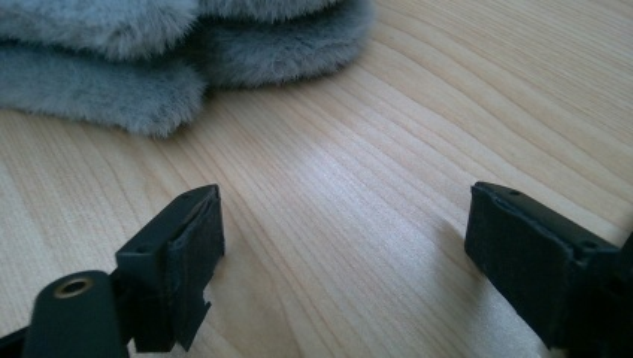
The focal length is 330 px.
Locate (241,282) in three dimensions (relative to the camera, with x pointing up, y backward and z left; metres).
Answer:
(-0.032, -0.099, 0.023)

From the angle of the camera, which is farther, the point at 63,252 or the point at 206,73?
the point at 206,73

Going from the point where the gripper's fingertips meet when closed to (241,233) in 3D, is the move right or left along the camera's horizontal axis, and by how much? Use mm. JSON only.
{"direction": "left", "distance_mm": 33}

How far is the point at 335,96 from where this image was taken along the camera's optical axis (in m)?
0.135

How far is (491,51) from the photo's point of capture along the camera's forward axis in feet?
0.489

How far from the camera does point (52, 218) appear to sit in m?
0.108

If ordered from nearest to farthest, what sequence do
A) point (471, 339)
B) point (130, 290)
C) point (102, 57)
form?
point (130, 290) → point (471, 339) → point (102, 57)

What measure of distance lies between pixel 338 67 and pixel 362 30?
1.8 centimetres

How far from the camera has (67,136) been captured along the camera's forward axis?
0.408 ft

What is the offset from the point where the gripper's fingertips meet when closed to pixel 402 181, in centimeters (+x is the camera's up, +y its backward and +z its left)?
(0.8, -0.4, -2.2)

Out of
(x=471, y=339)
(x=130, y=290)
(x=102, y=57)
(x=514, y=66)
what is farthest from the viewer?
(x=514, y=66)

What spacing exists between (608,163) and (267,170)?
12.7cm

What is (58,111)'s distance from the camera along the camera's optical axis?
12.2 cm

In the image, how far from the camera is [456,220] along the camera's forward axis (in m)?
0.109

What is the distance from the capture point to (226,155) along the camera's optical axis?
0.121 m

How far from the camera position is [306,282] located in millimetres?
99

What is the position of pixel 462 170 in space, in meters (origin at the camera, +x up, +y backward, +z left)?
(0.003, -0.119, -0.054)

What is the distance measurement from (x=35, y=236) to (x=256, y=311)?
3.04 inches

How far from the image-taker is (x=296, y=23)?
0.128 meters

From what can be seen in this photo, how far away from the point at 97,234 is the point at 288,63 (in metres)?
0.092

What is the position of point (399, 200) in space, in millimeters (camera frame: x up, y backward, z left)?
(-7, -113, -29)

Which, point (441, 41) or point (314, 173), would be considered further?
point (441, 41)

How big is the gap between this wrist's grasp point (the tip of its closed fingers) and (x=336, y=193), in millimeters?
4

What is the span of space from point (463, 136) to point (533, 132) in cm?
2.9

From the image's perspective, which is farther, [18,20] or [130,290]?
[18,20]

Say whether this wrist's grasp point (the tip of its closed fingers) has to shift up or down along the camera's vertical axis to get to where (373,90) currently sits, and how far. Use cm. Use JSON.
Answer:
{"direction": "up", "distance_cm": 4.6}

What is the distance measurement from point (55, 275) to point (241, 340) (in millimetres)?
62
